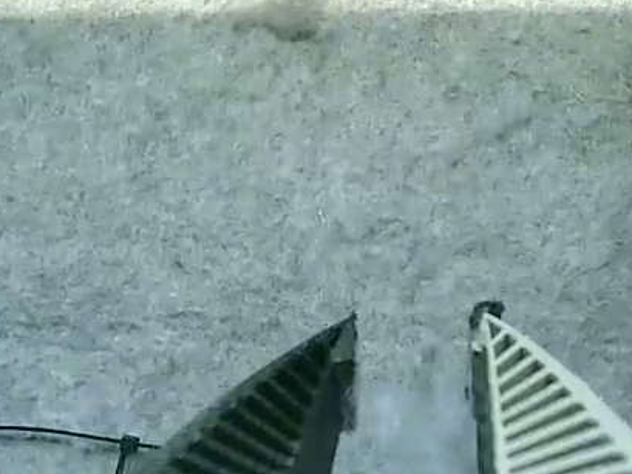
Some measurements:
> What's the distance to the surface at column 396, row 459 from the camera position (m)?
0.205
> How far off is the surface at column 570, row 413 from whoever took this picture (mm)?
100
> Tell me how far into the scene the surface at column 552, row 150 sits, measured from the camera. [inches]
9.0
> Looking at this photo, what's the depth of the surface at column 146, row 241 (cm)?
24.6
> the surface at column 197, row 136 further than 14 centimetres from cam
Yes
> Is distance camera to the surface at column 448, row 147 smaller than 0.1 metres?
No
